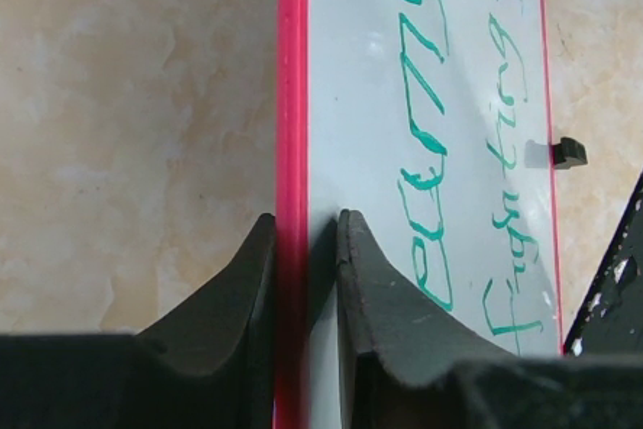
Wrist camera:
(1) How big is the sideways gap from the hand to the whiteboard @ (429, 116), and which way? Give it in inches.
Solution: right 1.5
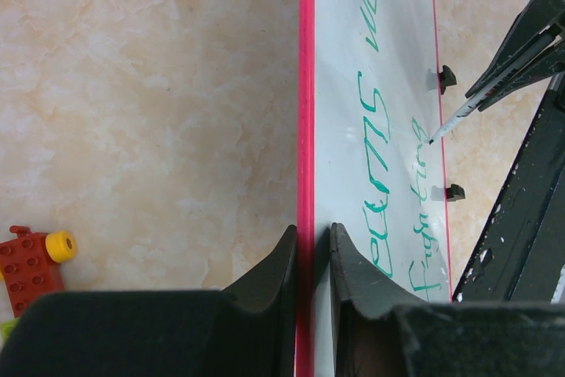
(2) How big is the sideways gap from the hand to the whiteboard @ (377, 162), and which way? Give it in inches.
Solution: right 1.5
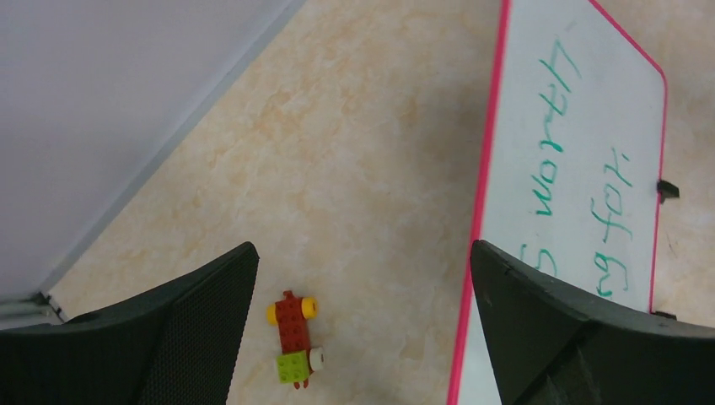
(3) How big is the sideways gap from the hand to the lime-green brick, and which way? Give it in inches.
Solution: left 3.3
